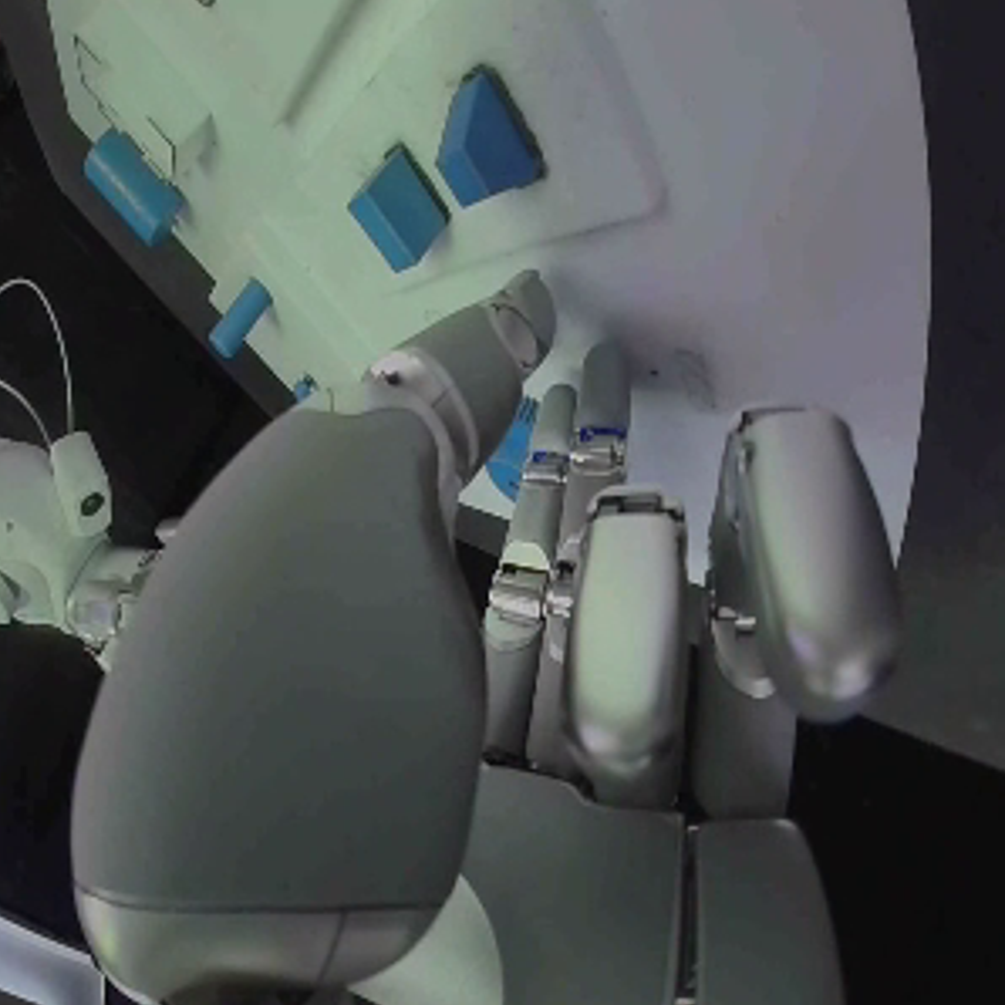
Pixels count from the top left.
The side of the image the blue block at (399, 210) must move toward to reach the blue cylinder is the left.
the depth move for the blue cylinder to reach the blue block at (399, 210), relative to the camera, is closer
